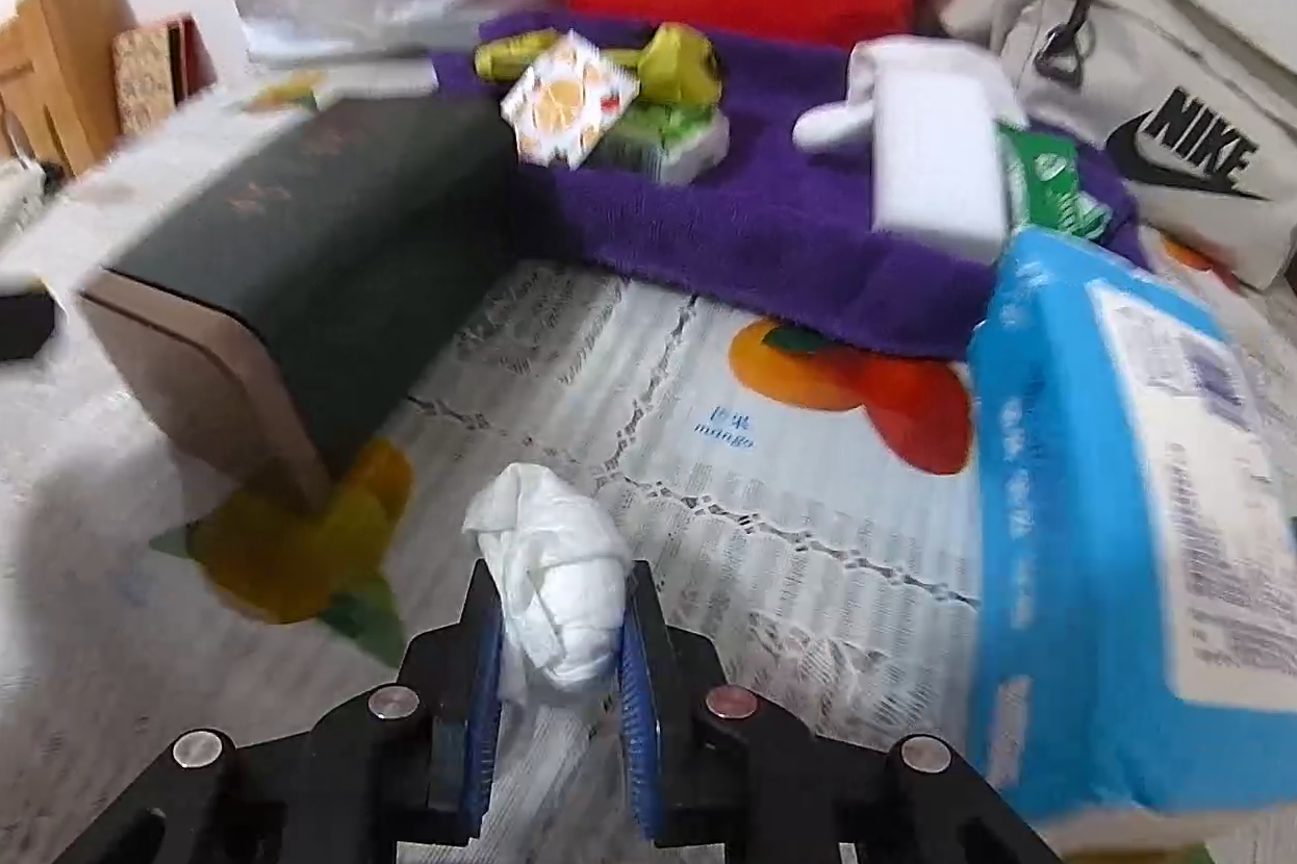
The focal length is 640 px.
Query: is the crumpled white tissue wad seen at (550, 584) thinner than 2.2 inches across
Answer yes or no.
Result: Yes
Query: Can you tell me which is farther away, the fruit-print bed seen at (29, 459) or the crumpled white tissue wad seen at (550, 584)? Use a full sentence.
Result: Depth comparison of the fruit-print bed seen at (29, 459) and the crumpled white tissue wad seen at (550, 584): the farther is the fruit-print bed.
